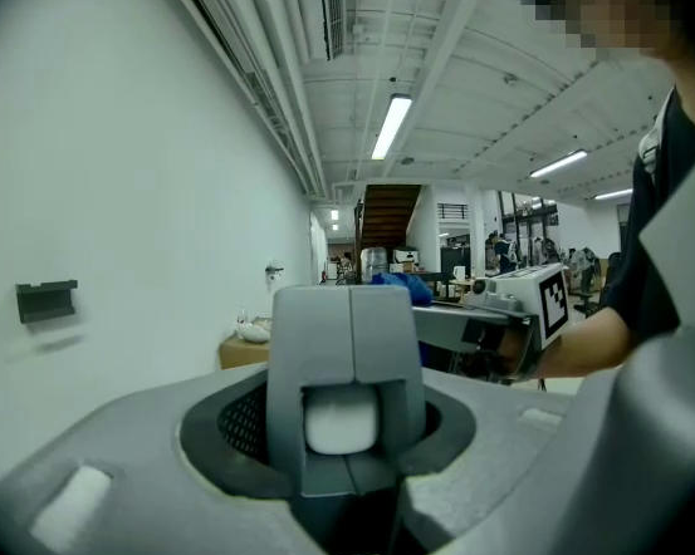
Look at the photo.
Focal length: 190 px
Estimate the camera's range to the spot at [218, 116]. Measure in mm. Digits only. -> 855
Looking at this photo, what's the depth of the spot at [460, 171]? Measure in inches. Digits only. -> 128.3
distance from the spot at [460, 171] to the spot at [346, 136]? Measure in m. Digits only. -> 2.503
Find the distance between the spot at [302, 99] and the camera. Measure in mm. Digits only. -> 1221
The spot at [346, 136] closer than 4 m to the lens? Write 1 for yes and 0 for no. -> 1
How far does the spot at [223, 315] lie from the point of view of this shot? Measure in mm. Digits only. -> 1052
